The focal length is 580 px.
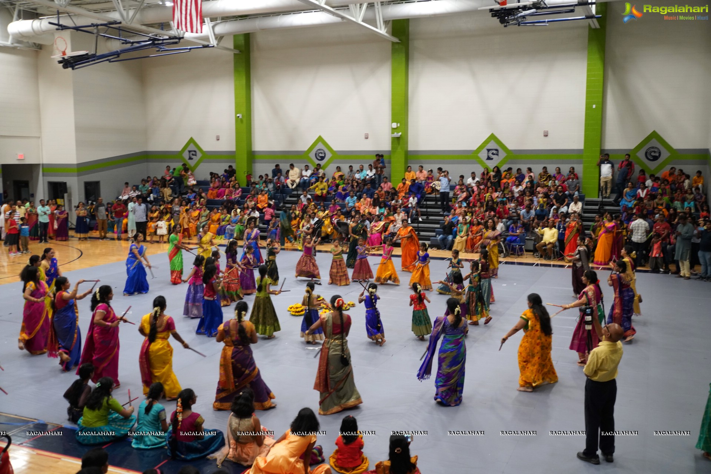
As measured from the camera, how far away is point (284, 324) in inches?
396

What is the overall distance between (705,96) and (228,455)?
18763mm

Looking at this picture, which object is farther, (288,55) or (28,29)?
(288,55)

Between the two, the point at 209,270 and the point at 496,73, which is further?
the point at 496,73

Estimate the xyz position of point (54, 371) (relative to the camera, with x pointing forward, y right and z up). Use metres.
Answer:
(7.84, -4.09, -1.83)

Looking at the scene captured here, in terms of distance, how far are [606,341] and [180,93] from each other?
24363 mm

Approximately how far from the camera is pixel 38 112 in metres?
23.4

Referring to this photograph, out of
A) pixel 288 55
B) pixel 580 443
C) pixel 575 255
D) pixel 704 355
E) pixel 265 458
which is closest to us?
pixel 265 458

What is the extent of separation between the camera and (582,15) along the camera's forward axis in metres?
17.8

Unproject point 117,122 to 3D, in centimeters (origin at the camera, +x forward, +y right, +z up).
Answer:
(2534, -1047, 506)

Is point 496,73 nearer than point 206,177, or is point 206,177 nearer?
point 496,73

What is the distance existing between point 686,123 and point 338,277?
13.1m

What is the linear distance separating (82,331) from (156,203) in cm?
1454

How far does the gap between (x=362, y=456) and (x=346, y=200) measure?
16.0m

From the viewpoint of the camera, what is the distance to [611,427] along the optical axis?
5363 mm

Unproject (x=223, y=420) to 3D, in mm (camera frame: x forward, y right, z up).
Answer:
(6316, -1445, -2015)

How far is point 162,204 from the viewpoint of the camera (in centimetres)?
2309

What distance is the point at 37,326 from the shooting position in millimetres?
8453

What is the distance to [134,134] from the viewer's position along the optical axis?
26438mm

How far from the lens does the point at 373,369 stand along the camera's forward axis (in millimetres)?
7895

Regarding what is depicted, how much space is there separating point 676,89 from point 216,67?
17853mm

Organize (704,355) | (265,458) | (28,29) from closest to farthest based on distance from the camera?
(265,458) < (704,355) < (28,29)

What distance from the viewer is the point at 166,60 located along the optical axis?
1024 inches
